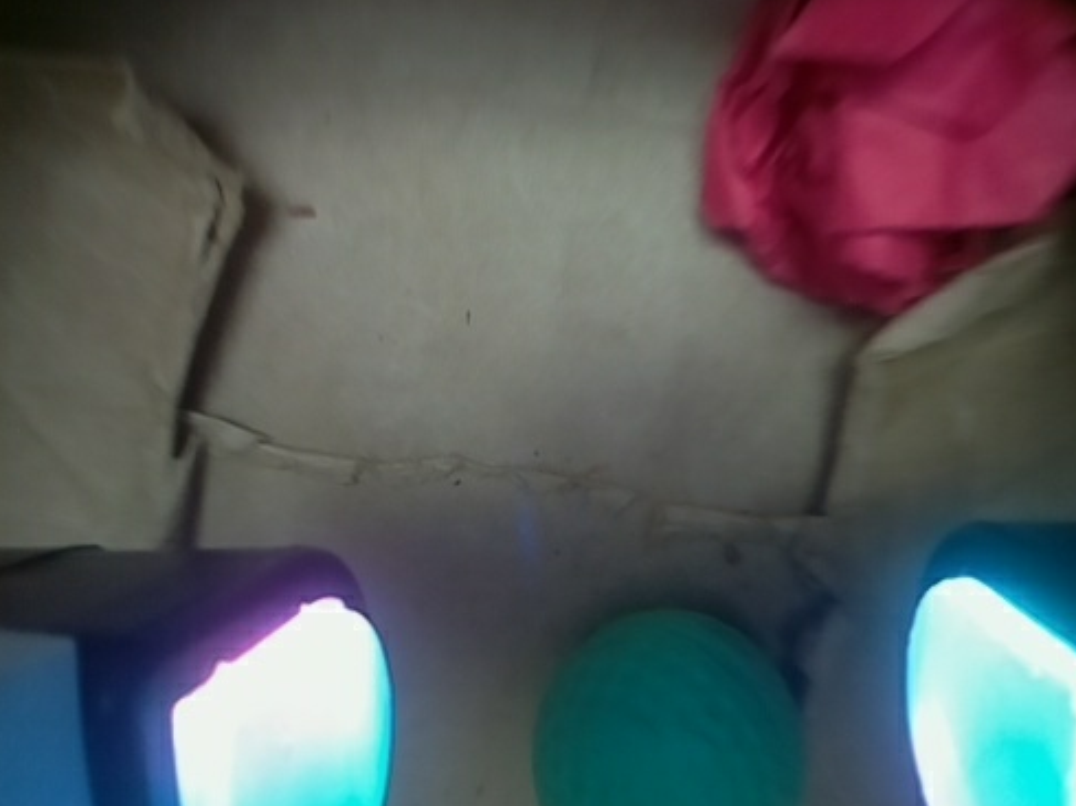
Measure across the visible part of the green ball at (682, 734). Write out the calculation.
Real size ≈ 3.6 cm
Edges: (536, 734), (800, 734)
Apparent size = 800 − 536 = 264 px
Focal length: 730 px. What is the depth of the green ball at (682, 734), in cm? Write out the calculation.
Distance = focal length × real size / apparent size = 730 × 3.6 / 264 = 10.0 cm
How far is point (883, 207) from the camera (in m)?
0.078
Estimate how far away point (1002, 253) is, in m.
0.092
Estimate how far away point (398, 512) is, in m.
0.115
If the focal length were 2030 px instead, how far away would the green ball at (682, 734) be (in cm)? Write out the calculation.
Distance = focal length × real size / apparent size = 2030 × 3.6 / 264 = 27.7 cm
